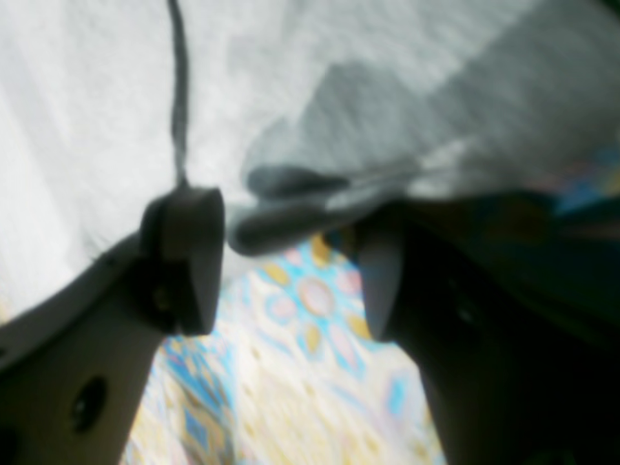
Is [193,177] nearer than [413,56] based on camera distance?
No

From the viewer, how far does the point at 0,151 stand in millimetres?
313

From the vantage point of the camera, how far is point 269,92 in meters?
0.13

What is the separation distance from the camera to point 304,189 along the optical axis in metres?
0.12

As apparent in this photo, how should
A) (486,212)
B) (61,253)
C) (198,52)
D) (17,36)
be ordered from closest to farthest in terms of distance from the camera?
(486,212) → (198,52) → (17,36) → (61,253)

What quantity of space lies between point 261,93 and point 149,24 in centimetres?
7.0

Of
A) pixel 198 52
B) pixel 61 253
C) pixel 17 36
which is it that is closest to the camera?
pixel 198 52

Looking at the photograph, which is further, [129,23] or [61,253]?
[61,253]

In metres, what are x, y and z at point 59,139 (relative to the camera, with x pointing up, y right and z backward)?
(0.066, -0.176, -0.236)

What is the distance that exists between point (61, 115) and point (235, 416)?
0.23m

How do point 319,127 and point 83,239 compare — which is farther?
point 83,239

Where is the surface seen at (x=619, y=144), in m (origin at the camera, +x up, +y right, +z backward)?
(0.020, 0.068, -0.083)

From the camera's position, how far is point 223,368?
21.3 cm

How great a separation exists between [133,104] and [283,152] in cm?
10.3

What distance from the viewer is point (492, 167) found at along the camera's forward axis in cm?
8.9

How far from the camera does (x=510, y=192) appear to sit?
0.09 m

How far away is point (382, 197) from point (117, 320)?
0.07 meters

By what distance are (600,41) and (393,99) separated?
0.05 metres

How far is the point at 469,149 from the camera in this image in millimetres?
91

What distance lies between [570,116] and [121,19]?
7.16 inches

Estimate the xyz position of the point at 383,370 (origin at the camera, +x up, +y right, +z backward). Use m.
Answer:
(-0.055, 0.029, -0.143)

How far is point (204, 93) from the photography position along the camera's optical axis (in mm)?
147

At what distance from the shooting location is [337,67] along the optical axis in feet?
0.37
